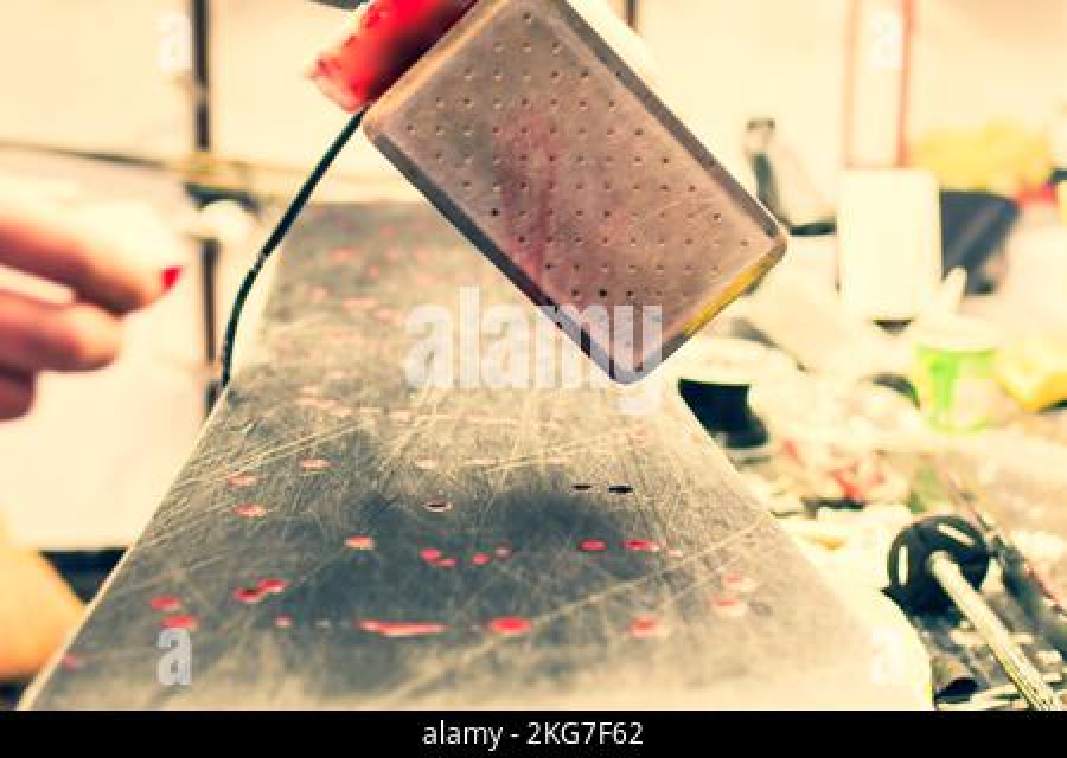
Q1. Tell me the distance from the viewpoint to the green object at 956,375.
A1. Its depth is about 142.3 cm.

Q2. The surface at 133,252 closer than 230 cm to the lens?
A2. yes

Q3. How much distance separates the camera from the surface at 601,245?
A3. It's about 90.5 cm away.

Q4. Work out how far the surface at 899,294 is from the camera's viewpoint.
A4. It's 172.9 cm away.

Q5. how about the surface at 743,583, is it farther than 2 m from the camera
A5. no

